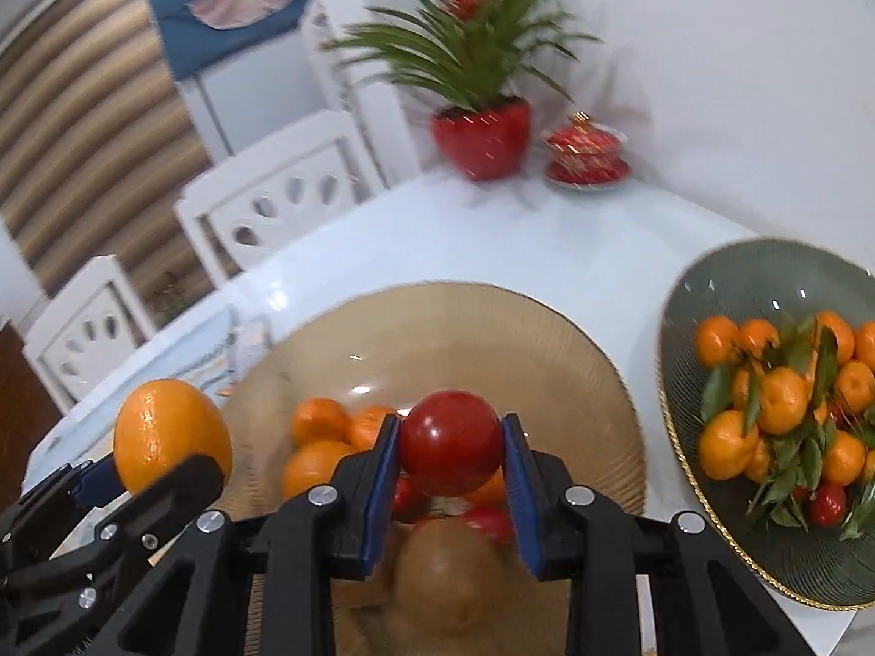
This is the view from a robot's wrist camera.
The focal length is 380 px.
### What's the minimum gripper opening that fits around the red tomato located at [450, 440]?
~31 millimetres

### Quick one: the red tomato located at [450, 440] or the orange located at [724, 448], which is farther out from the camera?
the orange

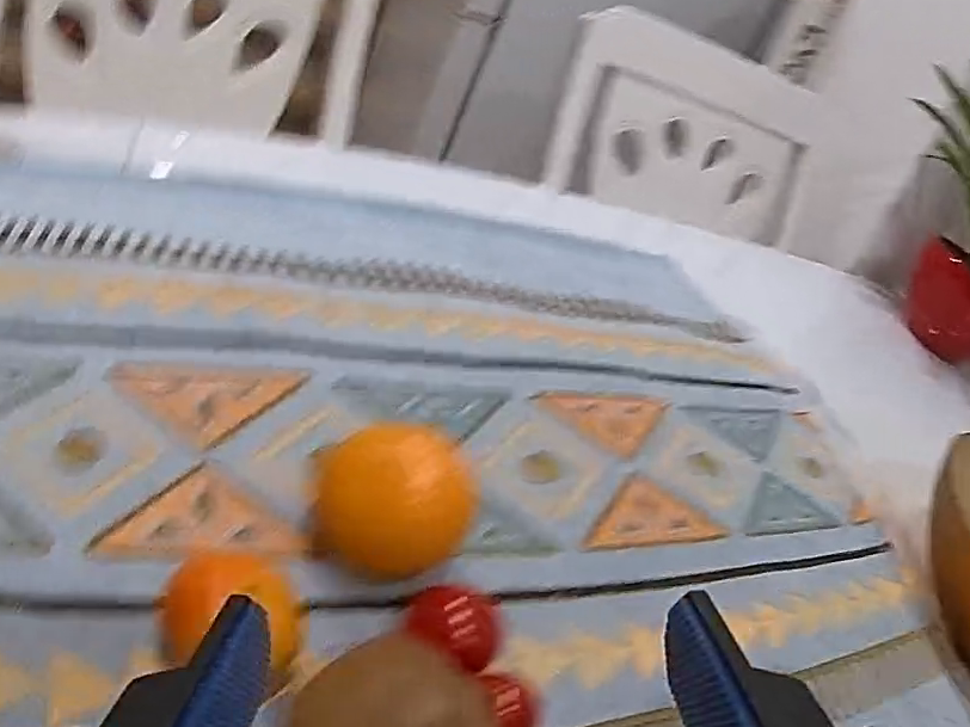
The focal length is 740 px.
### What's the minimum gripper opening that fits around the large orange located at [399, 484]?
~56 millimetres

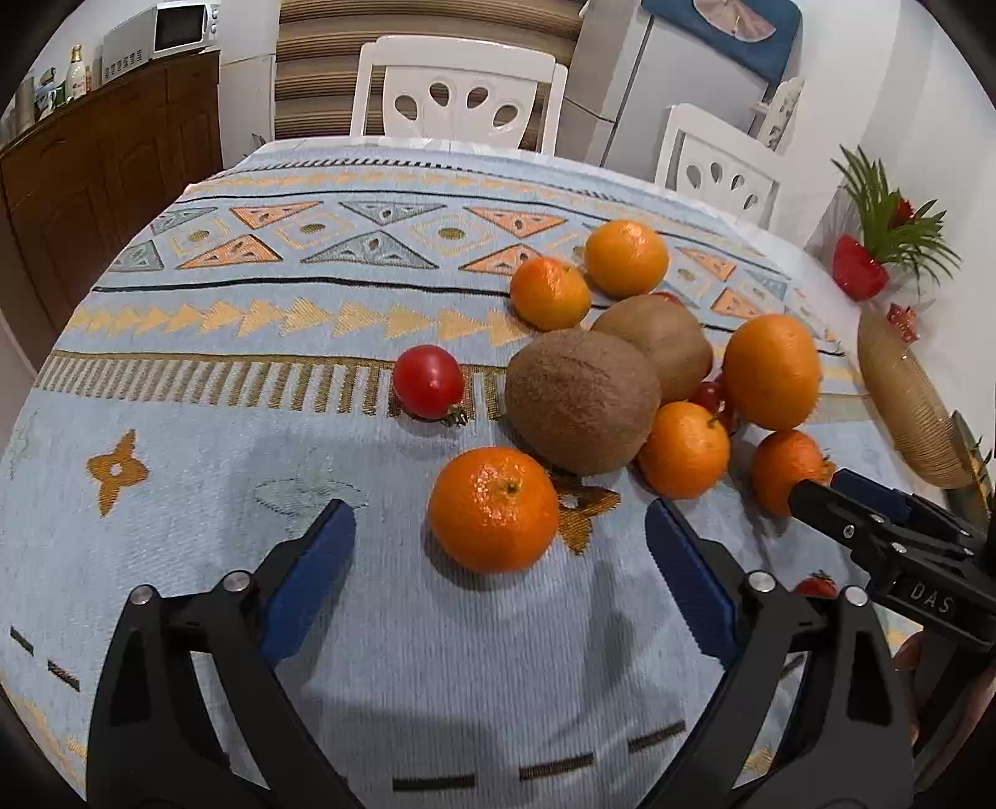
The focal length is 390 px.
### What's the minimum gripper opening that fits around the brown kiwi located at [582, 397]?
~57 millimetres

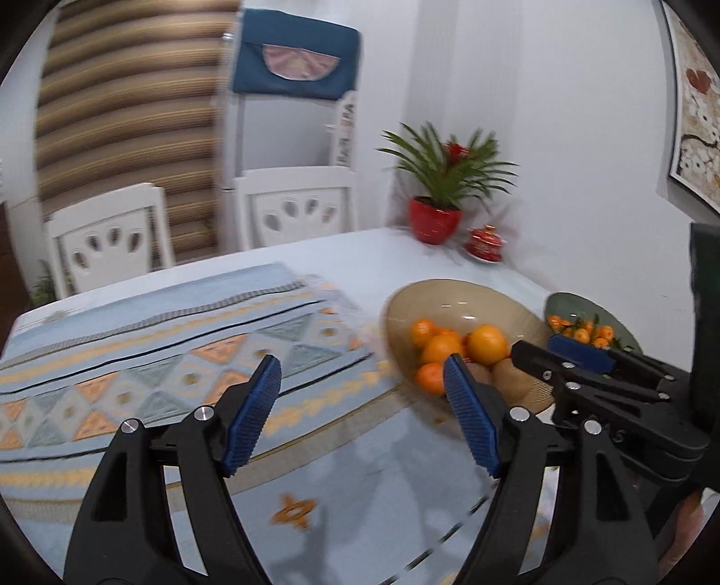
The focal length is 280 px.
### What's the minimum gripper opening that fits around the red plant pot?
~135 millimetres

